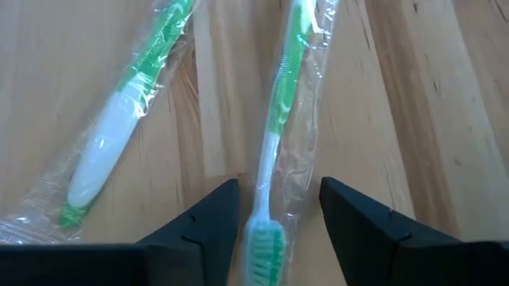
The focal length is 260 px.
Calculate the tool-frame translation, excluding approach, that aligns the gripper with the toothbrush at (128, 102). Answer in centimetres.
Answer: In the end effector's frame, pointing the fingers straight at the toothbrush at (128, 102) calls for a shift of 6.7 centimetres to the left and 3.3 centimetres up.
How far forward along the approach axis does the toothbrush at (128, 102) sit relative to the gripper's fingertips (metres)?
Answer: The gripper's remaining advance to be level with the toothbrush at (128, 102) is 0.013 metres.
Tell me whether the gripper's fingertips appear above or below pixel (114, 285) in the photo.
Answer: In the photo, the gripper's fingertips are above pixel (114, 285).
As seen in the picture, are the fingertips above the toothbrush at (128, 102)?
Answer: No.
